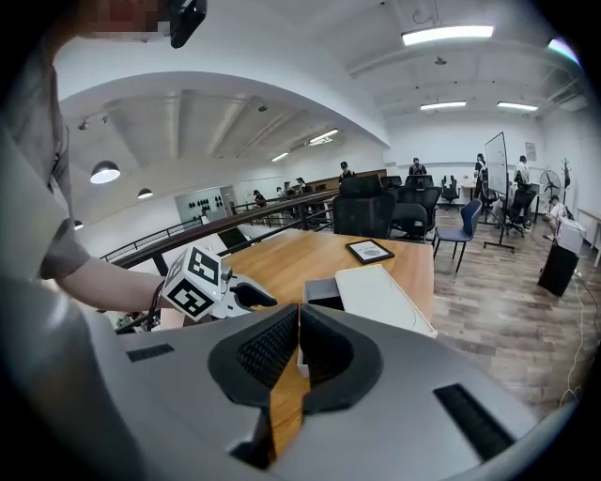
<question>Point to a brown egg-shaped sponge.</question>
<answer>not in the image</answer>
<question>Is it the point at x=408, y=214 or the point at x=178, y=304 that's closer to the camera?</question>
<answer>the point at x=178, y=304</answer>
<question>Camera distance of the point at x=196, y=170? No need to be exact. Write numbers in words.</question>
<answer>four hundred fifty-two centimetres</answer>
<question>Does this frame include the box?</question>
<answer>yes</answer>
